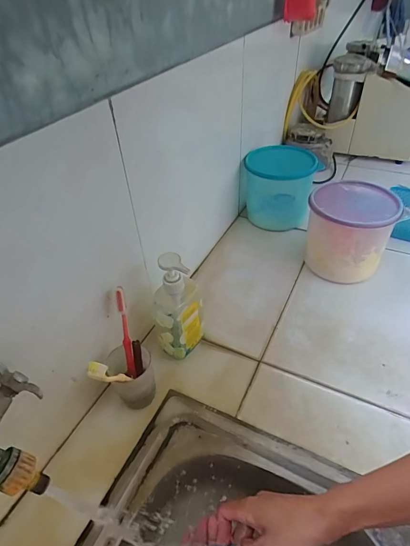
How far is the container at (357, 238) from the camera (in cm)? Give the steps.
Edges: (309, 216), (409, 216)
Real size ≈ 20.8 cm
Size in the image = 409 - 309 = 100 px
Focal length ≈ 340 px
Distance = focal length × real size / size in the image = 340 × 20.8 / 100 = 70.7 cm
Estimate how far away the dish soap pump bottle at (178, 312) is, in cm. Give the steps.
Edges: (172, 252), (180, 360)
Real size ≈ 17.2 cm
Size in the image = √((180 - 172)² + (360 - 252)²) = 108 px
Distance = focal length × real size / size in the image = 340 × 17.2 / 108 = 54.1 cm
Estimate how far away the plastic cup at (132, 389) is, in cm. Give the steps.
Edges: (141, 346), (141, 408)
Real size ≈ 9.5 cm
Size in the image = 408 - 346 = 62 px
Distance = focal length × real size / size in the image = 340 × 9.5 / 62 = 52.1 cm
